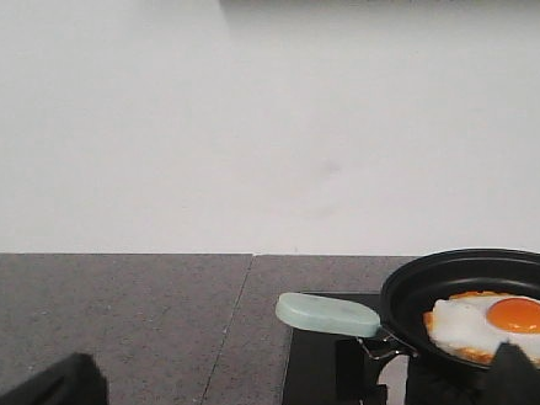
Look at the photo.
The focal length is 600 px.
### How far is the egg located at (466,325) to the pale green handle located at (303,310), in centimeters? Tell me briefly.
Best guess: 12.3 cm.

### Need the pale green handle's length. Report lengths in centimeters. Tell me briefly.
6.2 cm, roughly.

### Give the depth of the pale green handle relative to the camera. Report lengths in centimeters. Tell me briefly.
I'd estimate 34.1 cm.

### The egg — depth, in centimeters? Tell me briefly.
Looks like 40.0 cm.

